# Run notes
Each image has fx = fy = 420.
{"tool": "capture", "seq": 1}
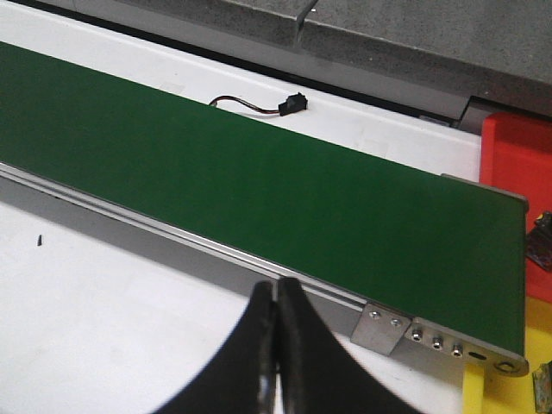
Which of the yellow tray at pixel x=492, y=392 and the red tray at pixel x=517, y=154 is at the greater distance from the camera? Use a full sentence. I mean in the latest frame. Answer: Looking at the yellow tray at pixel x=492, y=392 and the red tray at pixel x=517, y=154, the one further back is the red tray.
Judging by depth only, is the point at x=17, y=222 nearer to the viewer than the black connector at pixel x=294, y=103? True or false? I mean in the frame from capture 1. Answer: True.
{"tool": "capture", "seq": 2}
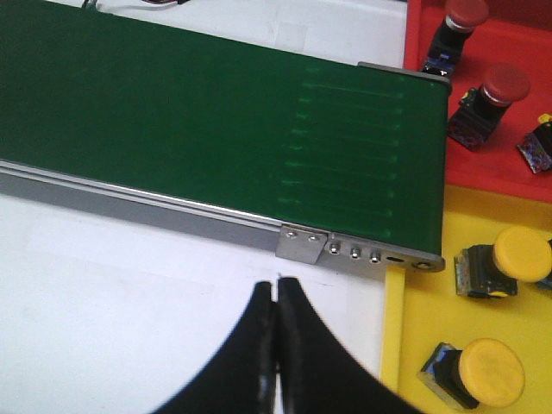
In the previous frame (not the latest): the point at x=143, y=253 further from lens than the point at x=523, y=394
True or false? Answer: True.
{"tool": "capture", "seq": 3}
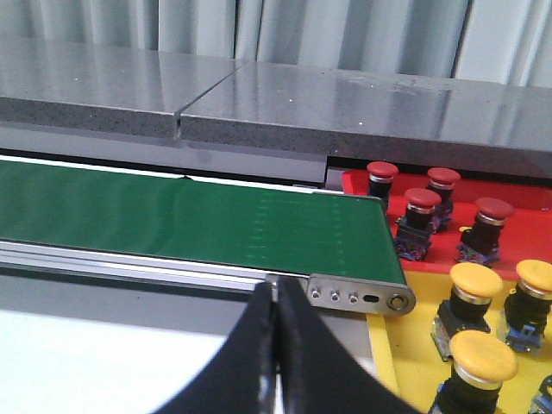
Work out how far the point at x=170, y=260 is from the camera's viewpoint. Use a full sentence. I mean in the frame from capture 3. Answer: From where the picture was taken, the point at x=170, y=260 is about 332 mm away.
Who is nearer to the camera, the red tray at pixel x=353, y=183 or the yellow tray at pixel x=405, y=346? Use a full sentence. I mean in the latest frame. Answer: The red tray at pixel x=353, y=183 and the yellow tray at pixel x=405, y=346 differ in depth, and the closer of them is the yellow tray.
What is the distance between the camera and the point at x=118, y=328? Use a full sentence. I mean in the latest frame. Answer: The camera sees the point at x=118, y=328 at a depth of 358 mm.
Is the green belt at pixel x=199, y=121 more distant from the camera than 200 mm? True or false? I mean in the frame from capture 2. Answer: True.
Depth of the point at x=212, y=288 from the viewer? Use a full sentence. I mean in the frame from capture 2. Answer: The z-distance from the camera to the point at x=212, y=288 is 337 mm.
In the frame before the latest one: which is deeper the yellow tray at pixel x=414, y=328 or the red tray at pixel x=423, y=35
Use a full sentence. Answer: Depth comparison of the yellow tray at pixel x=414, y=328 and the red tray at pixel x=423, y=35: the farther is the red tray.
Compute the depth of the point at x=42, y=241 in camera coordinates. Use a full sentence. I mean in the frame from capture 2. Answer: The camera is separated from the point at x=42, y=241 by 345 mm.
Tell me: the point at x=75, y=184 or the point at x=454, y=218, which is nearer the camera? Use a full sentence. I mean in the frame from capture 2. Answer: Of the two, the point at x=75, y=184 and the point at x=454, y=218, the one nearest the camera is the point at x=75, y=184.
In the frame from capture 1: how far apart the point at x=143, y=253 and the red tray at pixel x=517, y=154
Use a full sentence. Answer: The segment joining the point at x=143, y=253 and the red tray at pixel x=517, y=154 has a length of 449 mm.
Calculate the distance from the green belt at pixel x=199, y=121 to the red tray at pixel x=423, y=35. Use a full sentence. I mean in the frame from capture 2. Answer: The estimated distance from the red tray at pixel x=423, y=35 to the green belt at pixel x=199, y=121 is 285 mm.
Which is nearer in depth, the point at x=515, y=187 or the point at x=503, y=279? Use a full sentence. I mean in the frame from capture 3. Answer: Out of the point at x=515, y=187 and the point at x=503, y=279, closest to the camera is the point at x=503, y=279.
